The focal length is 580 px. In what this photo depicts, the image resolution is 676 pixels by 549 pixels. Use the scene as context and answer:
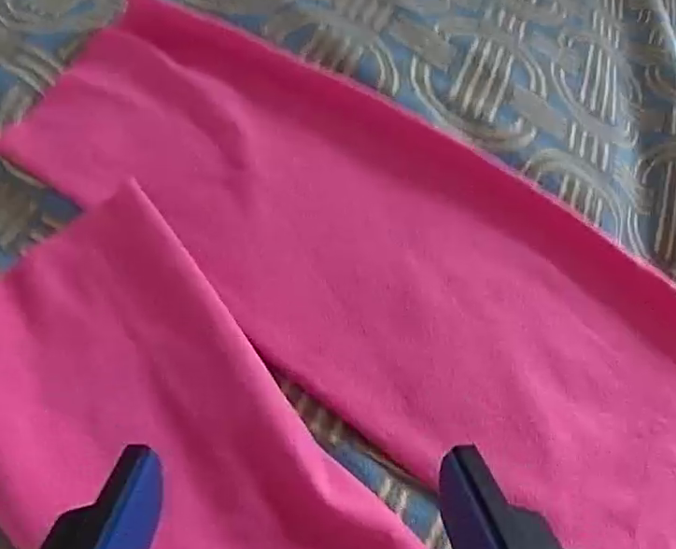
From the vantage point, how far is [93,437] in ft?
0.468

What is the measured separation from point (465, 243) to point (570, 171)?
0.263 feet

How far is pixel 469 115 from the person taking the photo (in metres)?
0.237

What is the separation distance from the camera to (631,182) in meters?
0.254

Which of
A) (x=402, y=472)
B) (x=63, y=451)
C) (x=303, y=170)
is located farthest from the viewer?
(x=303, y=170)

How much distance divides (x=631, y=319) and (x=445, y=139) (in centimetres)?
10.4

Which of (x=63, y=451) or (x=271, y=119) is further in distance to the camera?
(x=271, y=119)

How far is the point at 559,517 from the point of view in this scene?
6.68 inches

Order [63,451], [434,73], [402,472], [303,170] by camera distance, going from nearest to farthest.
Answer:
[63,451] < [402,472] < [303,170] < [434,73]

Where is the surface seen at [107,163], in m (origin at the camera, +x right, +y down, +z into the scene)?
(-0.076, -0.038, 0.178)

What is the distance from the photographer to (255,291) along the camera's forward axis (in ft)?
0.568

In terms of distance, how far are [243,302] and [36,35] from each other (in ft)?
0.474

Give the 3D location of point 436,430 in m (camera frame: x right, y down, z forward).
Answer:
(0.031, 0.048, 0.171)

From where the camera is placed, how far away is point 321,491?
14.8cm

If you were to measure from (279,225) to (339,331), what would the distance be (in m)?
0.040

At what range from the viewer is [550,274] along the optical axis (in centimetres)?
20.8

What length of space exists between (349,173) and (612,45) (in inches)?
8.74

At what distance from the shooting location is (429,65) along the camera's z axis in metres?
0.245

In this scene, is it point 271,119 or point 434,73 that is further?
point 434,73

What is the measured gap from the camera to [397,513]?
0.158 meters

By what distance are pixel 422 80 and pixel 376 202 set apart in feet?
0.247

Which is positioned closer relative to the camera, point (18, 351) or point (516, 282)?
point (18, 351)

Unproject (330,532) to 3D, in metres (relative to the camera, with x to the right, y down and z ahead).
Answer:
(-0.001, 0.071, 0.147)
